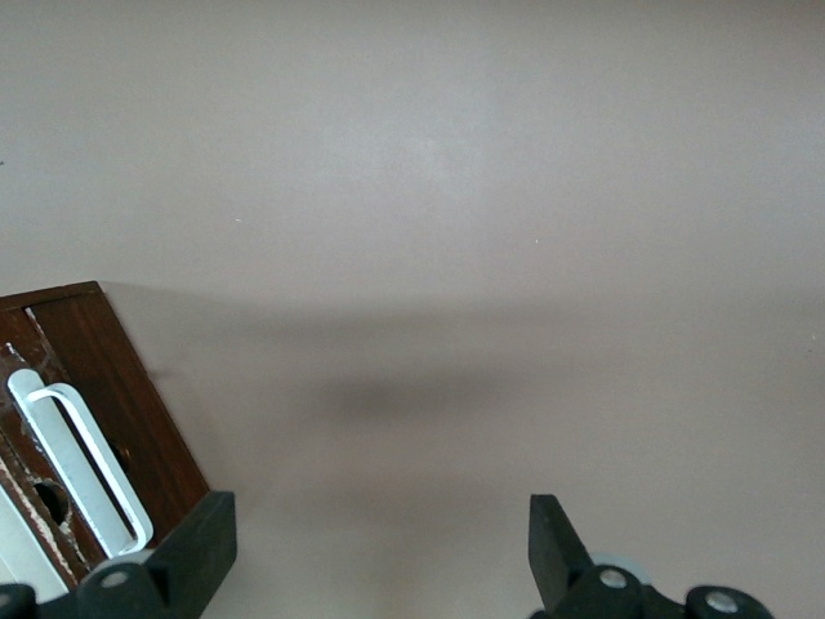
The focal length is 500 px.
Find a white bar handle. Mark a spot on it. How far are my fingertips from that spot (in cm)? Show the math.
Where the fingertips would meet: at (379, 477), depth ≈ 16.3 cm
White bar handle: at (76, 457), depth ≈ 43.2 cm
Forward = object depth - fingertip depth = 43.2 - 16.3 = 26.9 cm
Right of the fingertips ≈ -28.4 cm
Down from the fingertips ≈ 6.9 cm
Distance = √(forward² + right² + down²) = √(26.9² + (-28.4)² + 6.9²) = 39.7 cm
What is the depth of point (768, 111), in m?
0.527
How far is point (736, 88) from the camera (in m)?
0.522
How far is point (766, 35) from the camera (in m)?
0.511
